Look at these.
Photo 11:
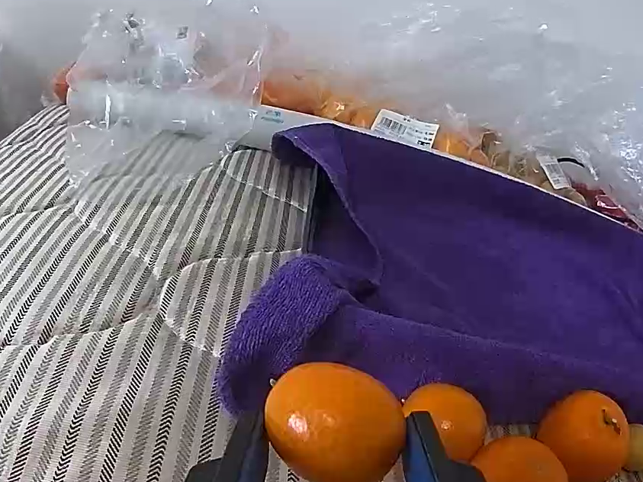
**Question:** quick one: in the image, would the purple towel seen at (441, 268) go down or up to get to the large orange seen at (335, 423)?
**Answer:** down

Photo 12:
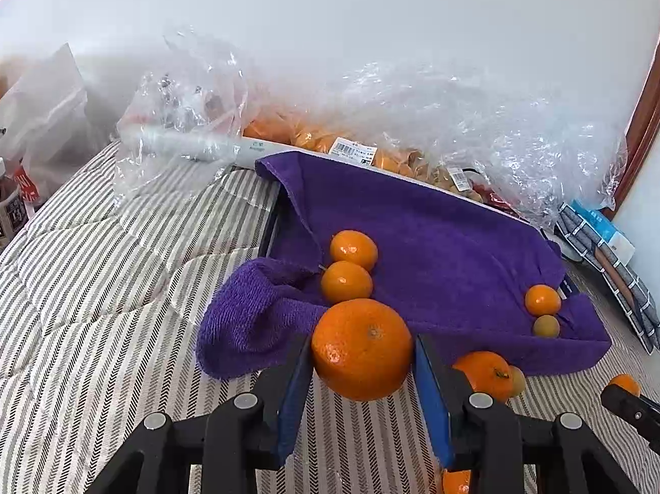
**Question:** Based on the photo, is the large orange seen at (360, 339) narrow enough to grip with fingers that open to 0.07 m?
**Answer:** yes

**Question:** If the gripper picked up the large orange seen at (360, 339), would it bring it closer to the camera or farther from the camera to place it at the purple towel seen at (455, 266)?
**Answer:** farther

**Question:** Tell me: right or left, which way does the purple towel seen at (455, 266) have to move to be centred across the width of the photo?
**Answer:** left

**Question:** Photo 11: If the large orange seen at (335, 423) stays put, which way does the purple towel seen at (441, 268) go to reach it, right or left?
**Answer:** left

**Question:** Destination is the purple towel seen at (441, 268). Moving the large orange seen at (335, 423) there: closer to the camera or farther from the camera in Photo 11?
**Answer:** farther

